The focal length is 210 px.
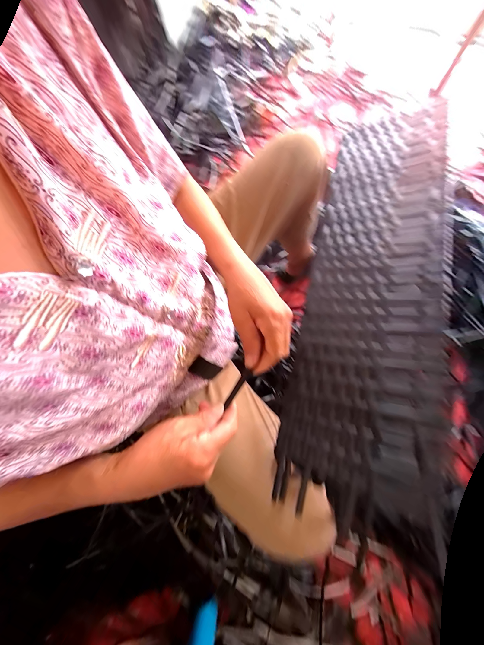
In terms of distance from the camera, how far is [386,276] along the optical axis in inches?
12.74

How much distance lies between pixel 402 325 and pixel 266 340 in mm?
199

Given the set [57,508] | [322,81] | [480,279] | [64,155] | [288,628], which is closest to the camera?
[64,155]

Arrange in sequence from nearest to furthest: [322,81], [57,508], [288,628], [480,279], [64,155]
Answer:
[64,155] → [57,508] → [288,628] → [480,279] → [322,81]

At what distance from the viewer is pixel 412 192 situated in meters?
0.359

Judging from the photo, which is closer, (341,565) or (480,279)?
(341,565)

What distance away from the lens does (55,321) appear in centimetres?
13.7

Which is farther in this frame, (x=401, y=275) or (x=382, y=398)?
(x=401, y=275)

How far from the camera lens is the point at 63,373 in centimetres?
15.3

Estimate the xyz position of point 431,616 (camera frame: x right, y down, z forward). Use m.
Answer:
(0.516, 0.802, 0.576)

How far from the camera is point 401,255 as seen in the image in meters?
0.324

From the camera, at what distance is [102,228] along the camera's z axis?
158mm

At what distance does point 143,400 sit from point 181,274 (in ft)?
0.463

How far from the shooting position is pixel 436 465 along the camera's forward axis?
0.750ft

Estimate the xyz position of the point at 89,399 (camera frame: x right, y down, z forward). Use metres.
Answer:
(-0.128, 0.065, 0.178)

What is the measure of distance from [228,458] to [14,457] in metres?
0.244

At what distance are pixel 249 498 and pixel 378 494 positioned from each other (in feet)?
0.537

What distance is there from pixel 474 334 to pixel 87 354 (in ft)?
3.529

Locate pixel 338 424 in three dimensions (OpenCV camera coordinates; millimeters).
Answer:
(129, 135, 281)

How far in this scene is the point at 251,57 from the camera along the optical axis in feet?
4.498

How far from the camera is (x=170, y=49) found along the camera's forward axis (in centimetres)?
97.2

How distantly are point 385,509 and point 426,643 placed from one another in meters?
0.321
